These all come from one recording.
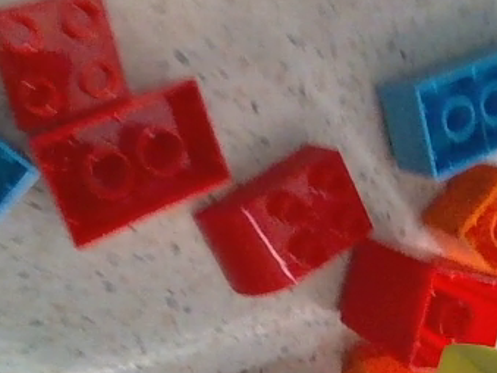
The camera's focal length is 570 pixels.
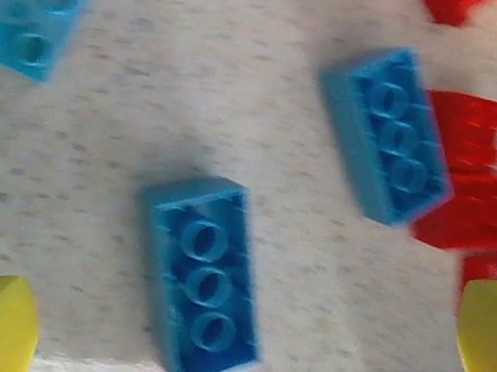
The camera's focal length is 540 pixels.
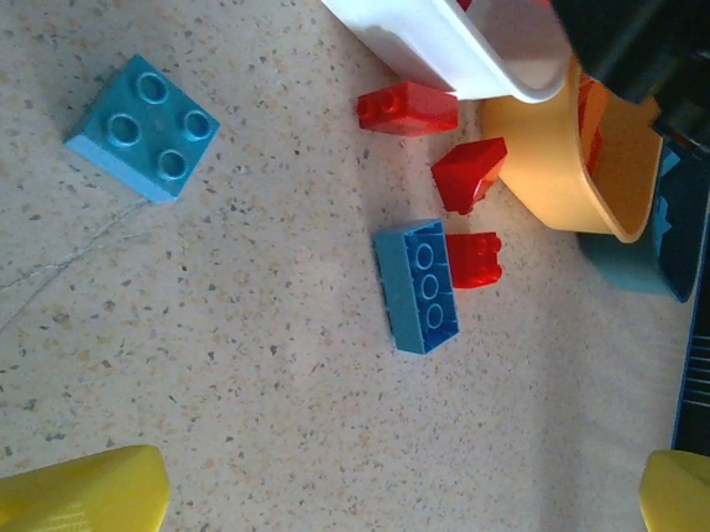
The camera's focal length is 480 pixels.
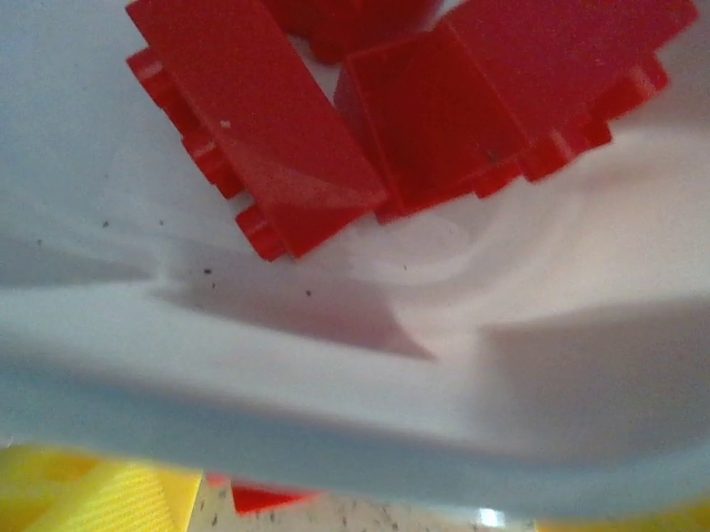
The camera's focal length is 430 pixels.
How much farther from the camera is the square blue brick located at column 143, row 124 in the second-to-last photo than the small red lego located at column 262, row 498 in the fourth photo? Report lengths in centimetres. 7.5
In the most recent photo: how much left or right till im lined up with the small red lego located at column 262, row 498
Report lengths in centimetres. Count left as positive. 1.6
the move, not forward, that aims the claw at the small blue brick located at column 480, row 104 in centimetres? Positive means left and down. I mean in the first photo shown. (-9.1, -0.4)
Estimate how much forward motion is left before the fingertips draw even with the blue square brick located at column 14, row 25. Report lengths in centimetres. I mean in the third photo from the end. 7.2
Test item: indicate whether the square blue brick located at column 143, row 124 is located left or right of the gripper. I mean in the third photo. left
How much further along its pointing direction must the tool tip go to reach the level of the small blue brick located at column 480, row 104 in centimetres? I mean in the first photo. 11.1
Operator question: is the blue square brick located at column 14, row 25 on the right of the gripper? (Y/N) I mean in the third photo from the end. N
